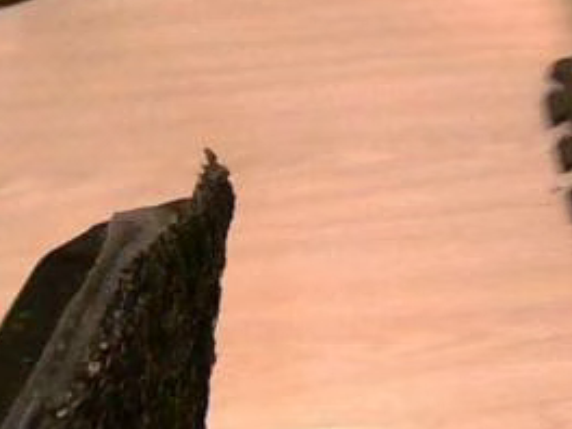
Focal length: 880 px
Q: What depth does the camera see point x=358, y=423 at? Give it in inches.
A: 30.5 in
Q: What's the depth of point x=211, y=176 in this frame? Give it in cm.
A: 11.1 cm
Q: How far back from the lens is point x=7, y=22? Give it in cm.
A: 95.7 cm
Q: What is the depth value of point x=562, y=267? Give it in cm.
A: 81.7 cm
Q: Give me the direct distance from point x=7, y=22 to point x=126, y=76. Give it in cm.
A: 15.0 cm
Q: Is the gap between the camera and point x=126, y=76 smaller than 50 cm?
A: No
